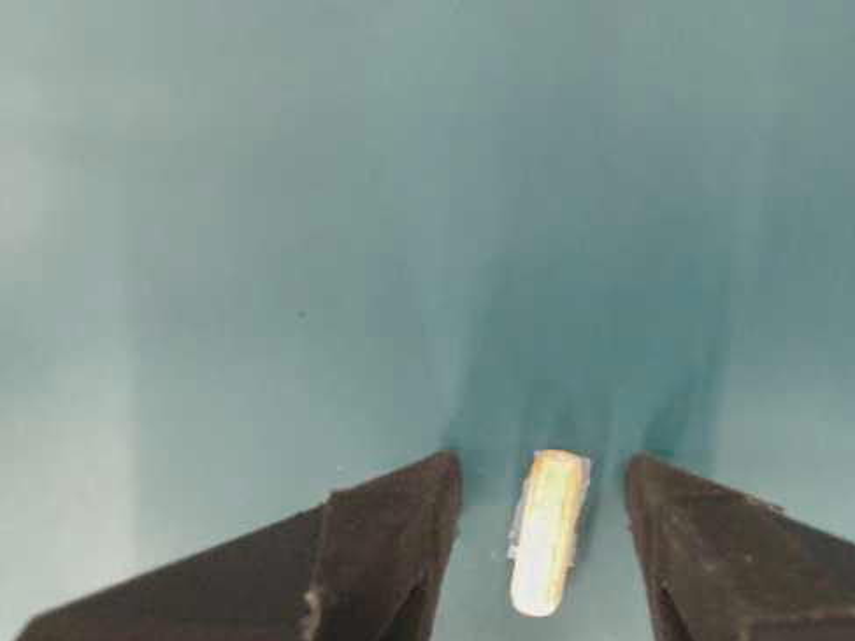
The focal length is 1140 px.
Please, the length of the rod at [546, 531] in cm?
Roughly 2.5 cm

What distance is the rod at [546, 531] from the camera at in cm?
Roughly 16.2 cm

